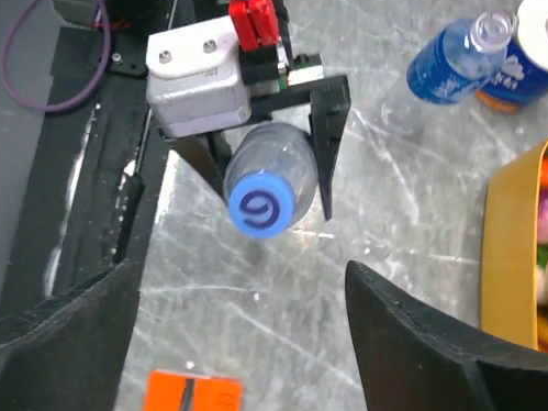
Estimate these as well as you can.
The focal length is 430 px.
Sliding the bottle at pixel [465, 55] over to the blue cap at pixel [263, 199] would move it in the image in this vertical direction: down.
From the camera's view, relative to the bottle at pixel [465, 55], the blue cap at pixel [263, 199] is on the left.
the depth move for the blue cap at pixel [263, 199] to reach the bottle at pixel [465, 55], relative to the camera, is farther
